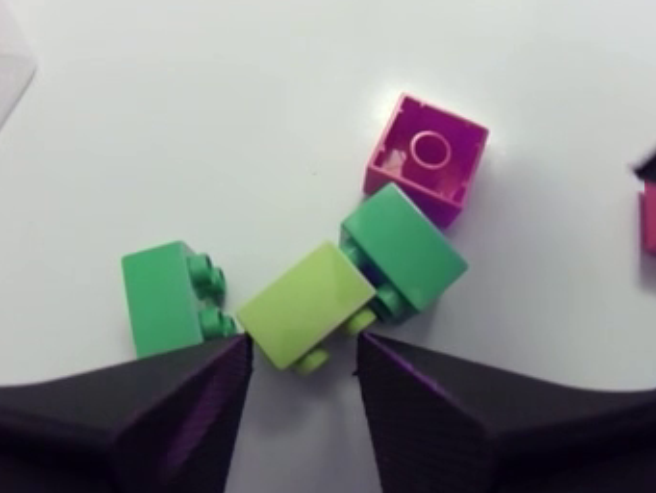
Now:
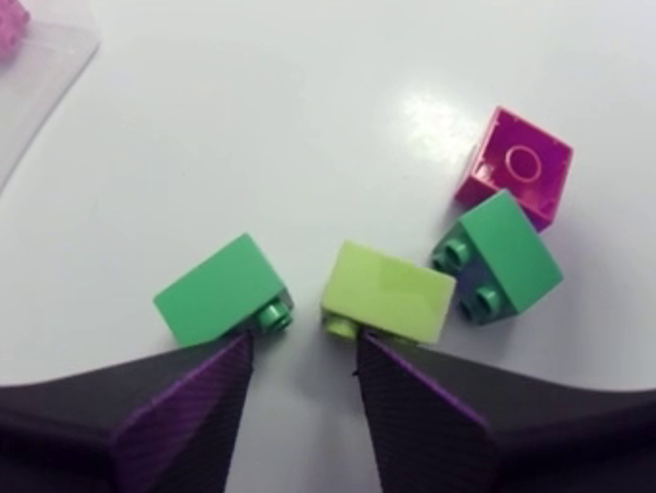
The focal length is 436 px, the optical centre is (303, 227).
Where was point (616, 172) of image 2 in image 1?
[551, 151]
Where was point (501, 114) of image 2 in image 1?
[405, 101]
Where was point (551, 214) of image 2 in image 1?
[461, 200]
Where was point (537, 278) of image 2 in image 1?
[437, 271]
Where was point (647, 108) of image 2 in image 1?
[587, 83]
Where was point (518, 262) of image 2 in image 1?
[414, 252]
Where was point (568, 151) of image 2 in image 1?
[483, 131]
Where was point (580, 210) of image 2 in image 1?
[508, 194]
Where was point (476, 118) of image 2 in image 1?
[391, 108]
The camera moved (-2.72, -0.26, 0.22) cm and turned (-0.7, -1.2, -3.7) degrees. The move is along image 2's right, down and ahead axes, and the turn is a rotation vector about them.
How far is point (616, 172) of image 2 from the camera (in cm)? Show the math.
Match in image 1: (551, 151)
Lens distortion: too large to triangulate
Depth by eye ≈ 14.8 cm
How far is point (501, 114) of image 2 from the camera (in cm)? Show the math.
Match in image 1: (405, 101)
Lens distortion: too large to triangulate
Depth by eye ≈ 13.3 cm
